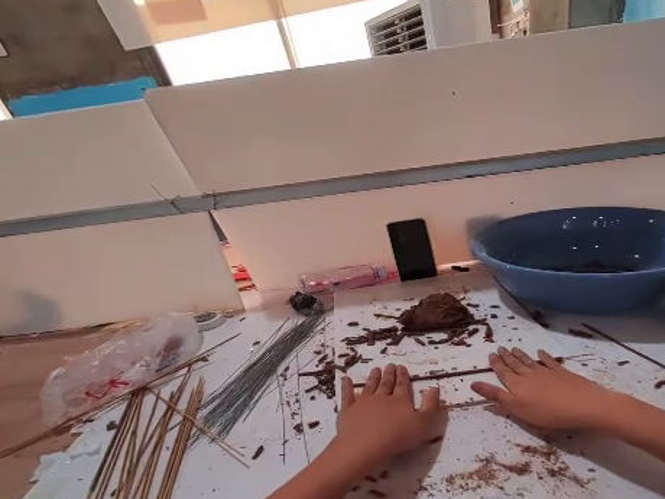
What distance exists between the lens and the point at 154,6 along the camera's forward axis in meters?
4.306

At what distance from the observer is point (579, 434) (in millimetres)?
395

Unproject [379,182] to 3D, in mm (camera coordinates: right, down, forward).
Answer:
(89, -153, 821)

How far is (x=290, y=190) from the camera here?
89.6cm

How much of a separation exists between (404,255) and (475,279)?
0.532 ft

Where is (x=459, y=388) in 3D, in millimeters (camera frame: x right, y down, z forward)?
(161, 232, 521)

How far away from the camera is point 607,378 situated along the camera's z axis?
1.578 ft

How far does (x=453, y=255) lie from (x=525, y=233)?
12.76 inches

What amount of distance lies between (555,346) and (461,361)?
0.137 metres

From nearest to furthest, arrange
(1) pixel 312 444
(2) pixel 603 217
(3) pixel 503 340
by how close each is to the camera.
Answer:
(1) pixel 312 444 → (3) pixel 503 340 → (2) pixel 603 217

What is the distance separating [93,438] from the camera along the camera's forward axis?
61.6cm

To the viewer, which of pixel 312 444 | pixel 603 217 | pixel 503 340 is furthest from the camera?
pixel 603 217

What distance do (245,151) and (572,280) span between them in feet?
2.037

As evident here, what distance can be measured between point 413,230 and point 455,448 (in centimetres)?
60.1

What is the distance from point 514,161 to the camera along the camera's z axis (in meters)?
0.790

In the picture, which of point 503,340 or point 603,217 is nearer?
point 503,340

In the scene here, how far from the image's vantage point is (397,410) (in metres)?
0.450

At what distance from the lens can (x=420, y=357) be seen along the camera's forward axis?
24.22 inches

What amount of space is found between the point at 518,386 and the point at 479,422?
77mm

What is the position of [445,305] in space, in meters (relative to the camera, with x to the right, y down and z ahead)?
(0.186, 0.118, 0.700)

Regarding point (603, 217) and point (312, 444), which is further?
point (603, 217)

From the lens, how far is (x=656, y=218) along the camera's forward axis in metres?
0.743
